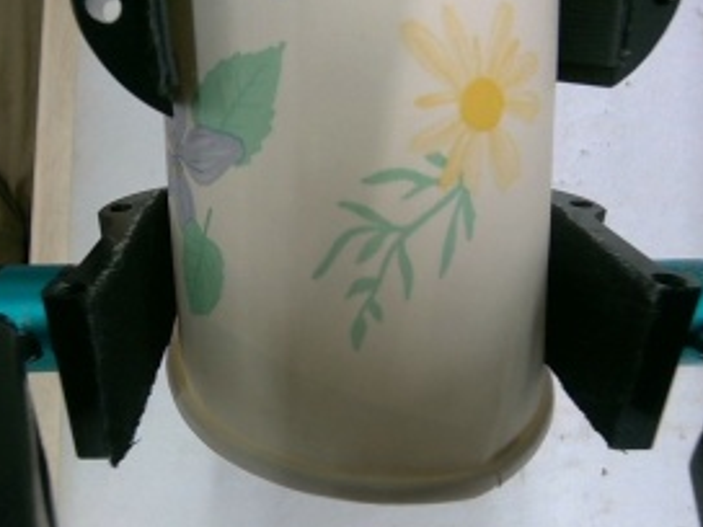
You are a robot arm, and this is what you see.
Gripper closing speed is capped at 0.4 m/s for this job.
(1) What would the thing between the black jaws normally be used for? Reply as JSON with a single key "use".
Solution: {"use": "holding drinks or other contents"}
(2) Assess if the spot at pixel (381, 293) is at a larger distance from the camera than the spot at pixel (567, 290).
Solution: no
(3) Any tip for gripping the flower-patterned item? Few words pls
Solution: Grip gently, keep it upright.
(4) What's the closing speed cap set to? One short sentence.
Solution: The closing speed cap is 0.4 m/s.
(5) How distant is the spot at pixel (342, 399) from the cup near (360, 246)?
Solution: 0.7 inches
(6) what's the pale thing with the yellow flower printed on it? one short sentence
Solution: It looks like a cup with a floral print.
(7) From this vantage point, how far off is the cup near (360, 246)?
Solution: 2.4 inches
(8) Next: the spot at pixel (99, 140) or the spot at pixel (391, 65), which is closer to the camera?
Solution: the spot at pixel (391, 65)
